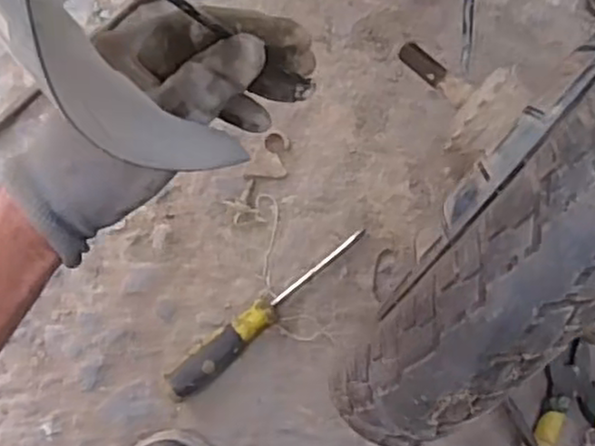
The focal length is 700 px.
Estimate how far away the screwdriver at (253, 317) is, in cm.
54.8
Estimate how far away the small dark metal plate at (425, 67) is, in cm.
41.3
